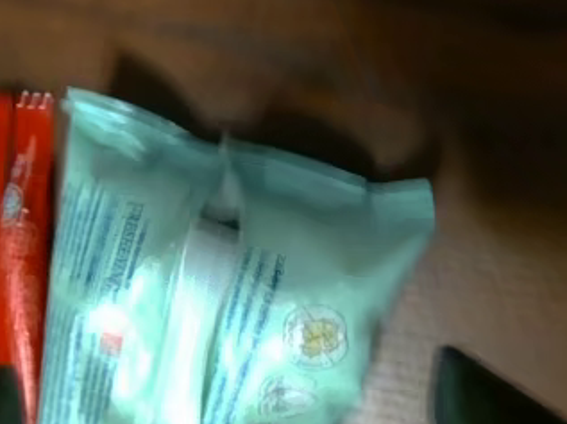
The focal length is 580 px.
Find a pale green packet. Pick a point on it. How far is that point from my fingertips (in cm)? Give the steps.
Where the fingertips would meet: at (211, 407), depth ≈ 9.5 cm
Pale green packet: at (204, 387), depth ≈ 12.8 cm
Ahead = object depth - fingertip depth = 12.8 - 9.5 = 3.3 cm
Right of the fingertips ≈ -0.2 cm
Down from the fingertips ≈ 0.8 cm
Total distance = √(ahead² + right² + down²) = √(3.3² + (-0.2)² + 0.8²) = 3.4 cm
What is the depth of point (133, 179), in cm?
12.6
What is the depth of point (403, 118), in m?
0.123
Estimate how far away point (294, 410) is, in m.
0.128
